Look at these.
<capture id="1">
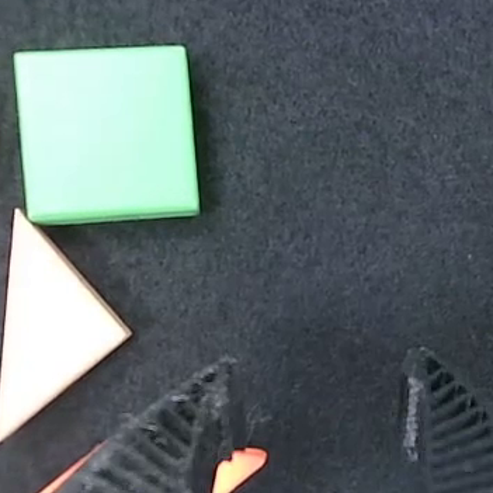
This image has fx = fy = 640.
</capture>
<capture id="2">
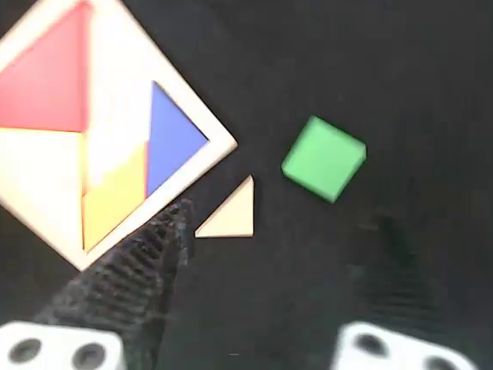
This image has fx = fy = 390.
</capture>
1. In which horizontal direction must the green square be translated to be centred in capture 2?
left
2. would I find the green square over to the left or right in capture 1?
left
